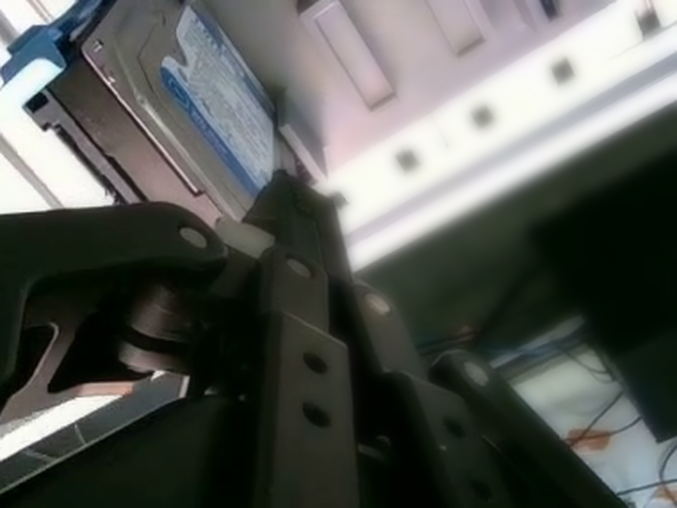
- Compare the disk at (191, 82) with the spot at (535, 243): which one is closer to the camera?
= disk at (191, 82)
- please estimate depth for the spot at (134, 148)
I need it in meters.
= 0.172
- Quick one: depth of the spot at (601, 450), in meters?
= 1.490
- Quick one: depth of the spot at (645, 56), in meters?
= 0.335
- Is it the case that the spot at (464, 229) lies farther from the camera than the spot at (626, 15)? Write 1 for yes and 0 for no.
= 1
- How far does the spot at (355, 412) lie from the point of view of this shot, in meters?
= 0.108
